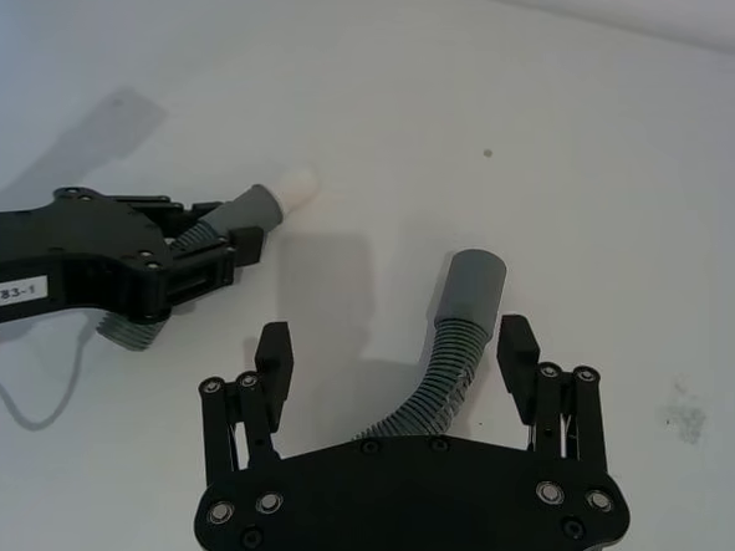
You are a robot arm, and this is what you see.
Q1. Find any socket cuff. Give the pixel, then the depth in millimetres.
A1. column 473, row 284, 227 millimeters

